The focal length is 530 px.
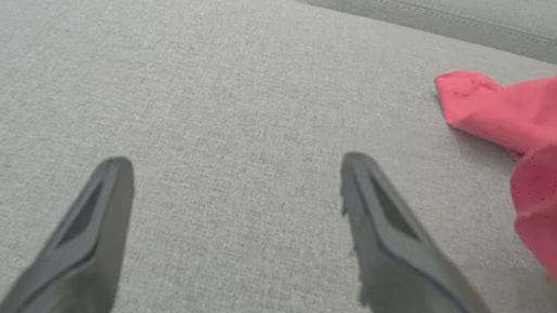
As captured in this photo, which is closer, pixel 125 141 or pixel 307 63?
pixel 125 141

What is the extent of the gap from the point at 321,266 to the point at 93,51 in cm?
19.5

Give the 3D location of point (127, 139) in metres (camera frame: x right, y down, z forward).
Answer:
(-0.076, -0.008, 0.260)

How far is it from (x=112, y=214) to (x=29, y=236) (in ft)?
0.469

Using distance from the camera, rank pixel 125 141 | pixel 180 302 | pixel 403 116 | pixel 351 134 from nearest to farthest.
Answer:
pixel 180 302
pixel 125 141
pixel 351 134
pixel 403 116

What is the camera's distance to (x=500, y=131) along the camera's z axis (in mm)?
295

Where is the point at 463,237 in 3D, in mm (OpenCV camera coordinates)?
(86, 38, 256)

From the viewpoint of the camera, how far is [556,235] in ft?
0.773

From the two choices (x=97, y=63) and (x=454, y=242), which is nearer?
(x=454, y=242)

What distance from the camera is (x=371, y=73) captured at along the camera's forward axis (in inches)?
14.15

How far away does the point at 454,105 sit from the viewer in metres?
0.330

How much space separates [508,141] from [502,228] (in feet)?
0.178

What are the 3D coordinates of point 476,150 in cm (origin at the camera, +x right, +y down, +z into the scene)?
(11.2, -0.4, 31.0)

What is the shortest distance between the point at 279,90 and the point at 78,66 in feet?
0.396

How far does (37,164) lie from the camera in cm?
23.6

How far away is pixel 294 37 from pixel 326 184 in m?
0.157

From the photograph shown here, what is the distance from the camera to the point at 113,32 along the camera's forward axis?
33.9 centimetres

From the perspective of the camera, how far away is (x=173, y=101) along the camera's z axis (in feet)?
0.949

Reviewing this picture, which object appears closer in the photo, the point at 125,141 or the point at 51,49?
the point at 125,141

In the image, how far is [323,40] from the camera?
0.392 meters

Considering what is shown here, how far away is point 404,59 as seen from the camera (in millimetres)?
390

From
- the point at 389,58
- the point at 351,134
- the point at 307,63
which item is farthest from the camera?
the point at 389,58

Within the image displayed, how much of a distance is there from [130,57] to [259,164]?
0.385 ft
